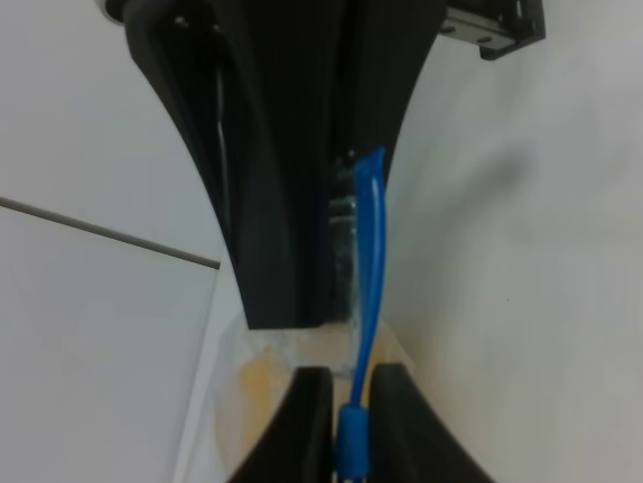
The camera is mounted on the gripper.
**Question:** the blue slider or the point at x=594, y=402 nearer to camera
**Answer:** the blue slider

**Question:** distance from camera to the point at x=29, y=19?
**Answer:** 503 millimeters

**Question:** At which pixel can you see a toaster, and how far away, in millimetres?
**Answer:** can't see any toaster

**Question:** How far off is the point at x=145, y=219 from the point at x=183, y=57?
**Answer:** 396 millimeters

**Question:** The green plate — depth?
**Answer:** not in frame

